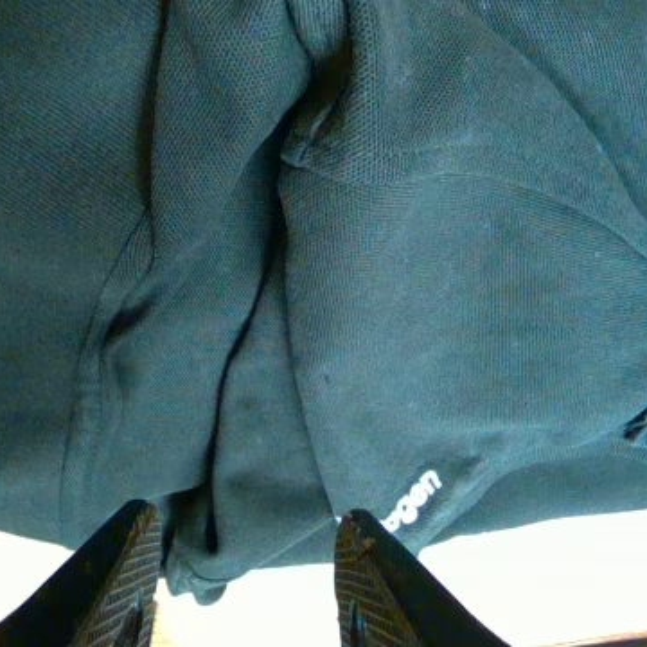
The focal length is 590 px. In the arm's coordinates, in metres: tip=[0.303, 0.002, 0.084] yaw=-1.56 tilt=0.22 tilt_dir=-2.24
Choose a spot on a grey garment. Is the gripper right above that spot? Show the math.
Grey garment: pixel (351, 254)
Spot straight below the gripper: (201, 288)
Offset right in the image ≈ 0.031 m
Offset up in the image ≈ 0.022 m
Image right, in the arm's axes = (cos(yaw), sin(yaw)) = (cos(-1.56), sin(-1.56)) = (0.011, -1.000)
Image up, in the arm's axes = (-sin(yaw), cos(yaw)) = (1.000, 0.011)
Move = offset right × image right + offset up × image up = 0.031 × (0.011, -1.000) + 0.022 × (1.000, 0.011) = (0.022, -0.031) m
Goal = tip + move = (0.303, 0.002) + (0.022, -0.031) = (0.325, -0.029) m
Length of the move = √(0.022² + (-0.031)²) = 0.038 m
Lined up (within 0.02 m)? 0.038 ≥ 0.02, so no
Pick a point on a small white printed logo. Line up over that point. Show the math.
Small white printed logo: pixel (403, 514)
Spot straight below the gripper: (201, 288)
Offset right in the image ≈ 0.066 m
Offset up in the image ≈ -0.090 m
Image right, in the arm's axes = (cos(yaw), sin(yaw)) = (cos(-1.56), sin(-1.56)) = (0.011, -1.000)
Image up, in the arm's axes = (-sin(yaw), cos(yaw)) = (1.000, 0.011)
Move = offset right × image right + offset up × image up = 0.066 × (0.011, -1.000) + (-0.090) × (1.000, 0.011) = (-0.089, -0.067) m
Goal = tip + move = (0.303, 0.002) + (-0.089, -0.067) = (0.214, -0.065) m
Length of the move = √((-0.089)² + (-0.067)²) = 0.111 m
Lined up already (within 0.02 m)? 0.111 ≥ 0.02, so no
